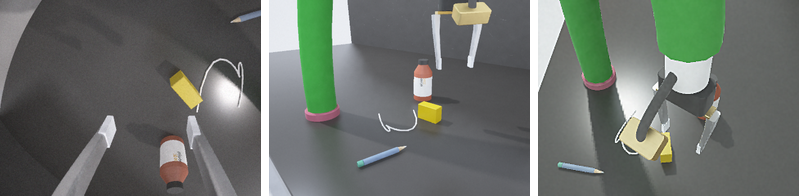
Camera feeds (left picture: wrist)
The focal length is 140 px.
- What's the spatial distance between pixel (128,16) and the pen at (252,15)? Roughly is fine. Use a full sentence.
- Pixel (128,16) and the pen at (252,15) sit about 218 mm from each other.
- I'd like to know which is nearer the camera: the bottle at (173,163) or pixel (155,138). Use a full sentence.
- From the camera's viewpoint, the closer of the bottle at (173,163) and pixel (155,138) is the bottle at (173,163).
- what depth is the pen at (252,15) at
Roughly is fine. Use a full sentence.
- Seen from the camera, the pen at (252,15) lies at a depth of 141 mm.
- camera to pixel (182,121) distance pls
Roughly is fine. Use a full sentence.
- Along the camera's viewing axis, pixel (182,121) is 274 mm out.
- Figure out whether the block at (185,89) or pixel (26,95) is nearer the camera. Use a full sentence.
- Pixel (26,95) and the block at (185,89) differ in depth, and the closer of them is the block at (185,89).
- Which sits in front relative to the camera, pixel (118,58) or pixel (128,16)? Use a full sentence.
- Comparing how far pixel (118,58) and pixel (128,16) are from the camera, the nearer is pixel (128,16).
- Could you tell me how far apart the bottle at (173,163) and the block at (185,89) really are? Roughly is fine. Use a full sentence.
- A string stretched from the bottle at (173,163) to the block at (185,89) would measure 137 mm.
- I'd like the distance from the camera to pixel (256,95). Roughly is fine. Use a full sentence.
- In this image, the depth of pixel (256,95) is roughly 210 mm.
